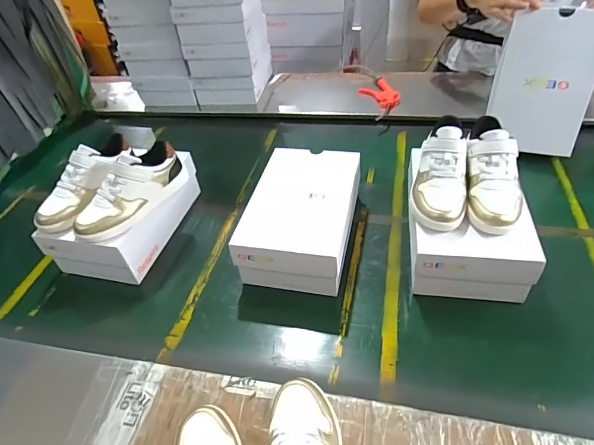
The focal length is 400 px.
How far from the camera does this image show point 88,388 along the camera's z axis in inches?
23.77

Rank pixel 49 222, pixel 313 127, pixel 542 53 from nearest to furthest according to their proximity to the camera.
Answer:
pixel 49 222 < pixel 542 53 < pixel 313 127

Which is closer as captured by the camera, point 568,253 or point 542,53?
point 568,253

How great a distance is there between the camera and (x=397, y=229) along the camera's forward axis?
0.839 meters

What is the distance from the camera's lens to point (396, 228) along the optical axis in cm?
84.3

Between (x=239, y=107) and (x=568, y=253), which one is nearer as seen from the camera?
(x=568, y=253)

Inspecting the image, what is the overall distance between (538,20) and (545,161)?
345 millimetres

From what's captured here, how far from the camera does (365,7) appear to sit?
7.436ft

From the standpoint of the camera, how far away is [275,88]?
1.380 metres

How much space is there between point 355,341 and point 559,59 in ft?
2.506

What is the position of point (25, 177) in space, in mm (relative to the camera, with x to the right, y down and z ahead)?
(-738, -122, 1098)

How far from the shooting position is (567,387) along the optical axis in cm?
56.6

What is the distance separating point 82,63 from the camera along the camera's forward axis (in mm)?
1316

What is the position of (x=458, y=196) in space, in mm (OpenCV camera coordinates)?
(268, -44, 668)

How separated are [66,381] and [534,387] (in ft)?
2.272

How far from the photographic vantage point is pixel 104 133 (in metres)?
1.309

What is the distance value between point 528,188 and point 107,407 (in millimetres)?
1014

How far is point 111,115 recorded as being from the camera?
4.423 ft

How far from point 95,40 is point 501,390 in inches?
102.78

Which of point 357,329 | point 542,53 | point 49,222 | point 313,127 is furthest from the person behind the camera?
point 313,127

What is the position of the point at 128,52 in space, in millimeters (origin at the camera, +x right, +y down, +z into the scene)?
(-505, -508, 1206)

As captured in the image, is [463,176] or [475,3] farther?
[475,3]

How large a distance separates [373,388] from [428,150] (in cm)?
41.0
